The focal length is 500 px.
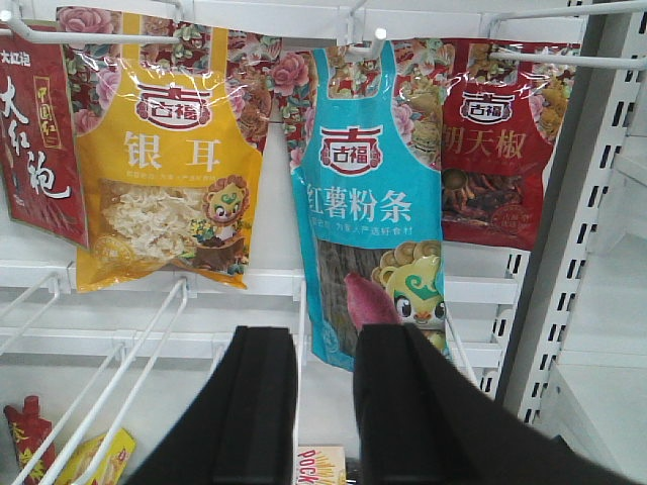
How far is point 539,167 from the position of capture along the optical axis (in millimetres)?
517

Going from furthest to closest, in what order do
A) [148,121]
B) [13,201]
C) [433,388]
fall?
[13,201], [148,121], [433,388]

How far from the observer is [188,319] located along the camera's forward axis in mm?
652

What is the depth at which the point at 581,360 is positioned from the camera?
0.692 meters

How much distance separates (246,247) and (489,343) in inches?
14.17

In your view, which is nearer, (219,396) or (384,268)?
(219,396)

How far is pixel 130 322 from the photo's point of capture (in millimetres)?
651

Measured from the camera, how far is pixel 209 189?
51.7cm

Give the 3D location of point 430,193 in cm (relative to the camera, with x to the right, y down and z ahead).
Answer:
(9.6, -2.9, 45.2)

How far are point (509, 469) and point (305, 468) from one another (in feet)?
2.336

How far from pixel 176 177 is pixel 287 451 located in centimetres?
45.0

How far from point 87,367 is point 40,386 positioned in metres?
0.076

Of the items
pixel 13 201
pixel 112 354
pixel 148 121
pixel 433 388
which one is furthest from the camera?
pixel 112 354

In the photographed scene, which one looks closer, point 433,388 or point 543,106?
point 433,388

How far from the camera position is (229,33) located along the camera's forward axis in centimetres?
48.2

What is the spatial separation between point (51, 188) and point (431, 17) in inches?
16.18

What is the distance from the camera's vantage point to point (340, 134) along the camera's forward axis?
19.37 inches

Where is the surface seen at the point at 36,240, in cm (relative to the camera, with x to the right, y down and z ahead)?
(-34.2, 1.8, 59.9)

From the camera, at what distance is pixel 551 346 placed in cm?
69.1

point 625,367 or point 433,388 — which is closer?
point 433,388

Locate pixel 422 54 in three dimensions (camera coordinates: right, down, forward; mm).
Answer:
(82, -144, 420)

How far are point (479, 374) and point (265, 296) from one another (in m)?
0.321

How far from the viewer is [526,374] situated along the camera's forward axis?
2.376ft
